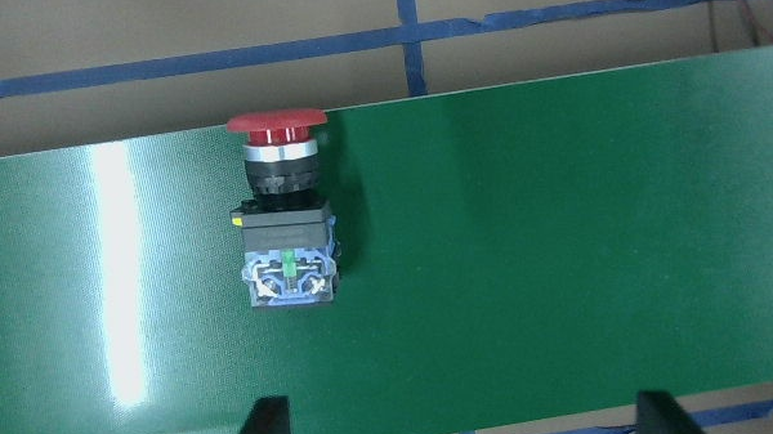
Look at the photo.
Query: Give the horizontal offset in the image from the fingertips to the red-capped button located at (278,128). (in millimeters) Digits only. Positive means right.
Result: -65
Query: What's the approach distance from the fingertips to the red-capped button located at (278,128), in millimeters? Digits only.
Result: 81
